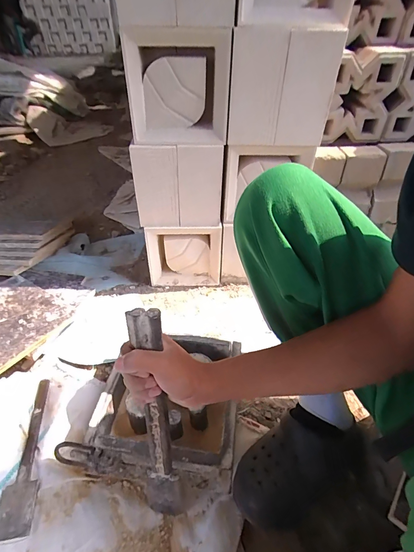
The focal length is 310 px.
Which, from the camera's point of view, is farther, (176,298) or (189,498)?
(176,298)

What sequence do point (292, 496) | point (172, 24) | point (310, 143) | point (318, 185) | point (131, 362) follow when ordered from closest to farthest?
point (131, 362)
point (318, 185)
point (292, 496)
point (172, 24)
point (310, 143)

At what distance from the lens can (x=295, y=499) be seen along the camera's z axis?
48.3 centimetres

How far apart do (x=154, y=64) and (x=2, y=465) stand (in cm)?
81.3

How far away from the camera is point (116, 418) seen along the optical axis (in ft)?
1.840

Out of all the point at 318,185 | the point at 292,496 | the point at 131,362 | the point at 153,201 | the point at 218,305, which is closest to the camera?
the point at 131,362

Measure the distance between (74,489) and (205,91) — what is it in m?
0.803

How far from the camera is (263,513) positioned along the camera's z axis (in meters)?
0.456

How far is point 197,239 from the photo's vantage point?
835mm

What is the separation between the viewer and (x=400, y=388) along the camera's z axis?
0.390m

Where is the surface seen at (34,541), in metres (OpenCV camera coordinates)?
(-0.270, 0.415, 0.481)

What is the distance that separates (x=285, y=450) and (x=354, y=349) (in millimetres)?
263

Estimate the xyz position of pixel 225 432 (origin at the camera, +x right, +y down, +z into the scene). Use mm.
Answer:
(30, 251, 494)

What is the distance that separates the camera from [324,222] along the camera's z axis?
1.199ft

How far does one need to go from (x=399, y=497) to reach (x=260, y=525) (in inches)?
7.75

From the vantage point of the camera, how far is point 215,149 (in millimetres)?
690

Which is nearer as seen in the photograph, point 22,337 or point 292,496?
point 292,496

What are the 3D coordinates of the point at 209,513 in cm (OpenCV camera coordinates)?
(0.4, 38.5, 49.9)

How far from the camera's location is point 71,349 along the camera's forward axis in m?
0.729

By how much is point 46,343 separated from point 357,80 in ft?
3.195

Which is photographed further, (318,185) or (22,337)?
(22,337)

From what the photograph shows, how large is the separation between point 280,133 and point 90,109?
2.352m

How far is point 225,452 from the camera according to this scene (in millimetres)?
472
